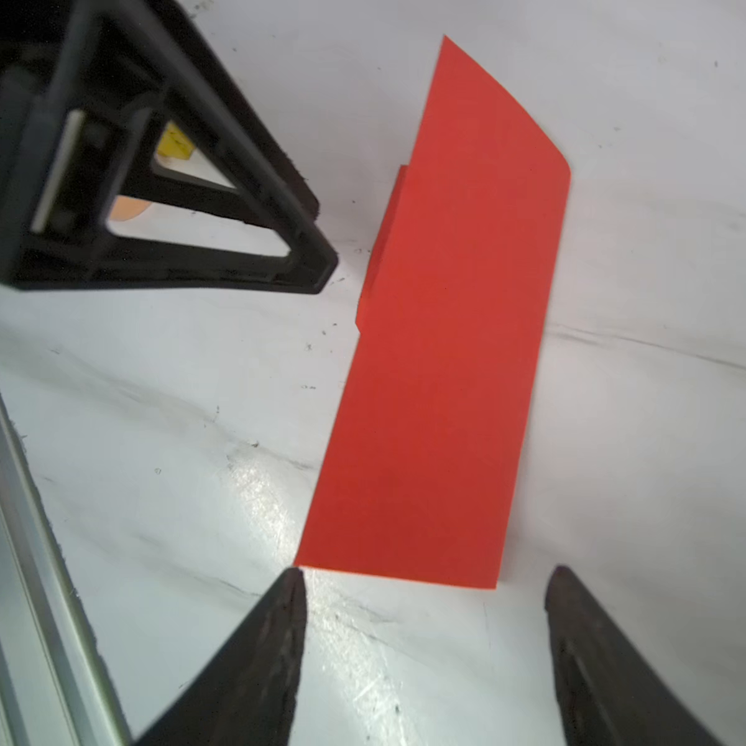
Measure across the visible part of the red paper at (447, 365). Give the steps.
True size ≈ 19.7 cm
Edge pixels: (395, 576), (513, 99)
Apparent size = sqrt((513 - 395)^2 + (576 - 99)^2) = 491 px
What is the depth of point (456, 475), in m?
0.16
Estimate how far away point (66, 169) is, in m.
0.09
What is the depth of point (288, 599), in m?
0.08
